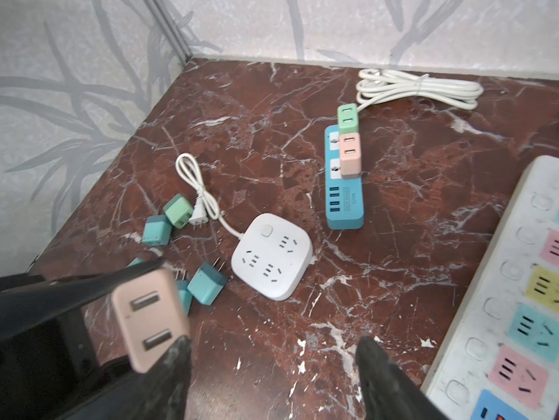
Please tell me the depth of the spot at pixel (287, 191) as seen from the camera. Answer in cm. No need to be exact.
40
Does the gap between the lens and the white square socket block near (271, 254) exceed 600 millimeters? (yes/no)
No
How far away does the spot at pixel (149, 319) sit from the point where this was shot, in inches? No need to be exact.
4
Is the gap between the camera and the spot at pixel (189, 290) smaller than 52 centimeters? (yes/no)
Yes
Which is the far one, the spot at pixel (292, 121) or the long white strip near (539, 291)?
spot at pixel (292, 121)
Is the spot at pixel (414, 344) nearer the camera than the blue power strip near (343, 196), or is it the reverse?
spot at pixel (414, 344)
